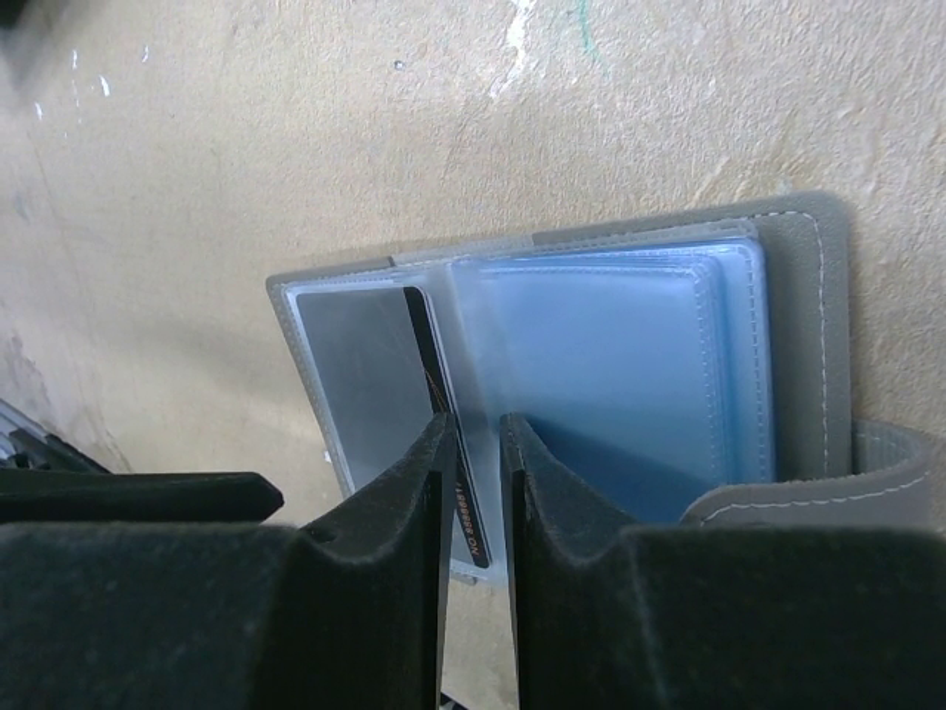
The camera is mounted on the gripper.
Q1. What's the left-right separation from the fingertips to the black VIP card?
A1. Left by 1.0 cm.

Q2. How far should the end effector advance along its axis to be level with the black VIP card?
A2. 0.7 cm.

